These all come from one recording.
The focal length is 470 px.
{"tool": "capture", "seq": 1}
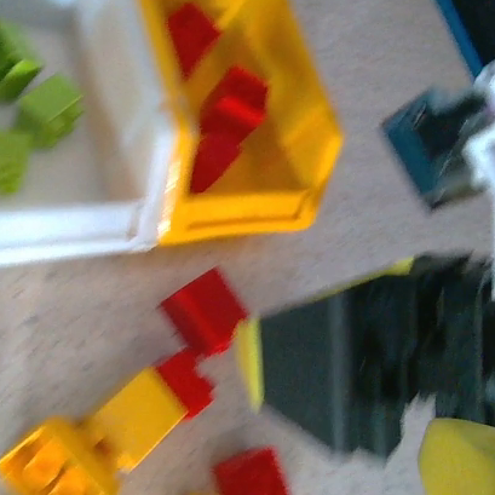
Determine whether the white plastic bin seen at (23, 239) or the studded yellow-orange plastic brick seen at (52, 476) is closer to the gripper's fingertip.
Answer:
studded yellow-orange plastic brick
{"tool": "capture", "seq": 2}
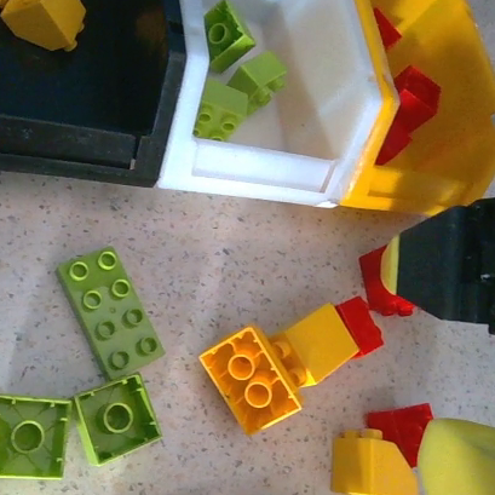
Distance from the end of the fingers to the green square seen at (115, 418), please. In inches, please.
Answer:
5.1
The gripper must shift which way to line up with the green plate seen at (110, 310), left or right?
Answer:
left
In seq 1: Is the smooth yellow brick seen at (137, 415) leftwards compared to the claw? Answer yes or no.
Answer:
yes
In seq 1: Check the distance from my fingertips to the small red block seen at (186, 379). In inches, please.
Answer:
6.1
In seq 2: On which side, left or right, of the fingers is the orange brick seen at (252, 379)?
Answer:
right
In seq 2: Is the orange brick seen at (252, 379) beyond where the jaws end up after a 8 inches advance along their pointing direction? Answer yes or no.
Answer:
no
